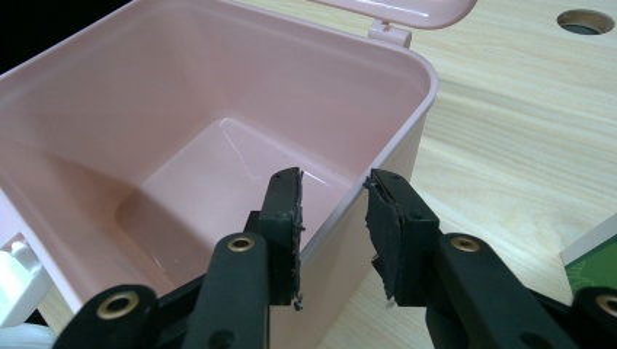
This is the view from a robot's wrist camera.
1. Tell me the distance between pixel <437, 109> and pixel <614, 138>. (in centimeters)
13.3 centimeters
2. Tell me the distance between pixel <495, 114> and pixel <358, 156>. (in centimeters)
14.3 centimeters
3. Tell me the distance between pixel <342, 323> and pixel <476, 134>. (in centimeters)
19.0 centimeters
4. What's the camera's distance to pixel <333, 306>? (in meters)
0.177 meters
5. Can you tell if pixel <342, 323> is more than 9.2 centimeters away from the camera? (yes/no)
Yes
